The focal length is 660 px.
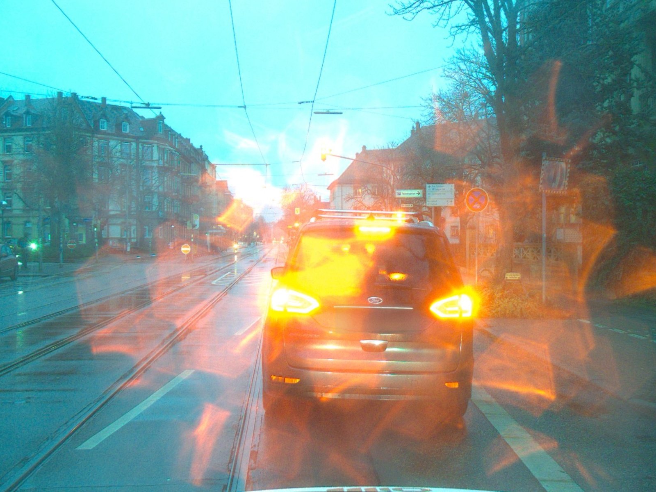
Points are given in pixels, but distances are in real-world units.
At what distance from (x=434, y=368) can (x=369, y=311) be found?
26.0 inches

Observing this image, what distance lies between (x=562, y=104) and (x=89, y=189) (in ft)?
163

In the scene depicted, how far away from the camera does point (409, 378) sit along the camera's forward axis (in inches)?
200

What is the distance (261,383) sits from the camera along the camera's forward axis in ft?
16.9

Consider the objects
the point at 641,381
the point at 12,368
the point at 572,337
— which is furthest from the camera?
the point at 572,337

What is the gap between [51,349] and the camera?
9694mm

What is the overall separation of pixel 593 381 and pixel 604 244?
31.4 feet

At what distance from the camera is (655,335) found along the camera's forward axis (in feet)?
35.5

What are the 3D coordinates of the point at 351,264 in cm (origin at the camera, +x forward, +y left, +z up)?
(522, -19, -14)

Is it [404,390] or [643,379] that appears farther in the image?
[643,379]

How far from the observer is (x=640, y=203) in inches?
628

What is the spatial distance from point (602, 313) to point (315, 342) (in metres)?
10.6

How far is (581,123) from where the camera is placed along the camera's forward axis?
18.9 meters

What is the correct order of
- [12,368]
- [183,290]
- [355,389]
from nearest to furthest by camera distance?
[355,389]
[12,368]
[183,290]

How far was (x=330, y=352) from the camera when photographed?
5104mm

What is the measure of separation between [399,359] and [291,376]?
0.85 meters

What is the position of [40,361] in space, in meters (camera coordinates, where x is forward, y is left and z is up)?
(8.52, 3.66, -1.40)

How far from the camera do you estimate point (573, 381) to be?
25.9ft

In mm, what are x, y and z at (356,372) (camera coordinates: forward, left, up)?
(5086, -215, -925)

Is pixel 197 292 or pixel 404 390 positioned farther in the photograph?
pixel 197 292

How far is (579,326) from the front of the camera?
40.5ft

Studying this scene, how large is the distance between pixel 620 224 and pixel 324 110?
24.8 m

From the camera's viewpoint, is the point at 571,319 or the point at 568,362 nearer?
the point at 568,362
